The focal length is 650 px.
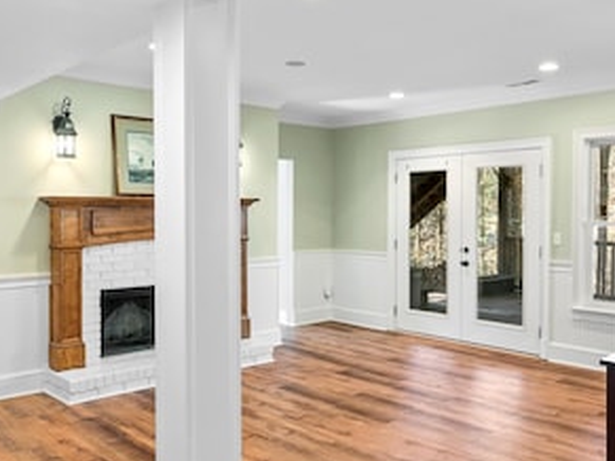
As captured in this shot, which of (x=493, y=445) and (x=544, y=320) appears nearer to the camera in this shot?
(x=493, y=445)

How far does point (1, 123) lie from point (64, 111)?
450mm

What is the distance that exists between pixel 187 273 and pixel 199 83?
2.43 feet

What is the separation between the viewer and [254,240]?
6455mm

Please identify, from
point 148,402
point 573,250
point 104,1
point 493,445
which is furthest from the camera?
point 573,250

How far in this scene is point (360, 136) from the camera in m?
7.59

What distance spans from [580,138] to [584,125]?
113mm

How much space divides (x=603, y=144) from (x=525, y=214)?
0.94m

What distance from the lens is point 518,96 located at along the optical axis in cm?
595

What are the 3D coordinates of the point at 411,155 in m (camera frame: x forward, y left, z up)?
(7.06, -1.13, 0.83)

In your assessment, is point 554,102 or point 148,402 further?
point 554,102

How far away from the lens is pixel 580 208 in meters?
5.63

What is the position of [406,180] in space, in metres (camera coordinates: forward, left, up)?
(7.14, -1.10, 0.56)

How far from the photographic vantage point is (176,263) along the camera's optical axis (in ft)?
8.41

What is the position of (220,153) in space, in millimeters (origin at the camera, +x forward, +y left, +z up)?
(2603, 344, 313)

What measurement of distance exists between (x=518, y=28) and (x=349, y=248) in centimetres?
432

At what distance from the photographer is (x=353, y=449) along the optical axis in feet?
12.7

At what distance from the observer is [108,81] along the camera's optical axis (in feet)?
17.1

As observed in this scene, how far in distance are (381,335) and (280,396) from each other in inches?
97.9

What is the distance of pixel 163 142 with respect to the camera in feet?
8.58

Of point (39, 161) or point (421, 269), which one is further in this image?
point (421, 269)

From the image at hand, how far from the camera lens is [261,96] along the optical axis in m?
5.96

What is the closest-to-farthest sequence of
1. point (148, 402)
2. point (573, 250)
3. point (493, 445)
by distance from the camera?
point (493, 445) → point (148, 402) → point (573, 250)
